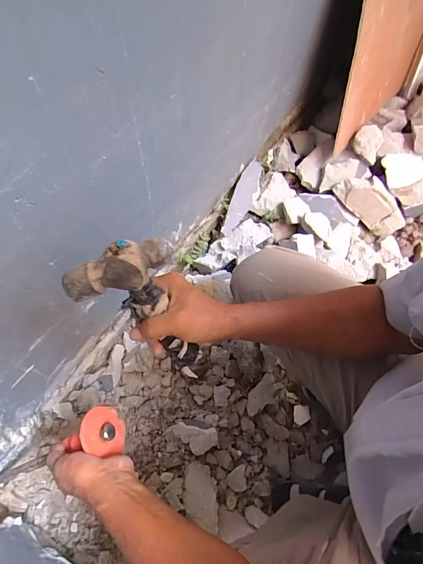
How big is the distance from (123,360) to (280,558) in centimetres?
47.5

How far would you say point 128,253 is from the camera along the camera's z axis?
0.34m

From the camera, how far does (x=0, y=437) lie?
53.5 cm

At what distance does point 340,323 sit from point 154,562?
13.03 inches

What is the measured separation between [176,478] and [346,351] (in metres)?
0.44

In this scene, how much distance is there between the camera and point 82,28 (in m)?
0.31

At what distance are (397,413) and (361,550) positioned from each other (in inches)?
8.63

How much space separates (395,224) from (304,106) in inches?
19.67

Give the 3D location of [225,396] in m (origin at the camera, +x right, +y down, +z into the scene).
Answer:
(0.031, 0.253, 0.734)

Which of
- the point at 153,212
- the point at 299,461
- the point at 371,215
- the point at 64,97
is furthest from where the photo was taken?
the point at 371,215

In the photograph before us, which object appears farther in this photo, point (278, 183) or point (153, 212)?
point (278, 183)

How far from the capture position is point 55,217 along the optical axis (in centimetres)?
41.2

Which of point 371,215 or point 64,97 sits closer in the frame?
point 64,97

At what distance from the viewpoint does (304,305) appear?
432mm

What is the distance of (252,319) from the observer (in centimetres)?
41.6

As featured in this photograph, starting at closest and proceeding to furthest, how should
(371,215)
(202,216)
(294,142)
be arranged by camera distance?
(202,216)
(371,215)
(294,142)

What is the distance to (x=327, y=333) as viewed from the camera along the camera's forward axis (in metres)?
0.43

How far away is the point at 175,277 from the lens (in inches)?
16.04

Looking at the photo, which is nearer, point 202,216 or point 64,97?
point 64,97

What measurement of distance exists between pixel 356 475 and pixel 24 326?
459mm

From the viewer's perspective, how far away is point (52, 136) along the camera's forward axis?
34.6cm

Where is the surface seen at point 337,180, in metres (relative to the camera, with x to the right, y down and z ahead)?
(0.360, -0.290, 0.946)

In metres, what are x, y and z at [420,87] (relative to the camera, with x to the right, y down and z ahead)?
(0.731, -0.679, 1.158)
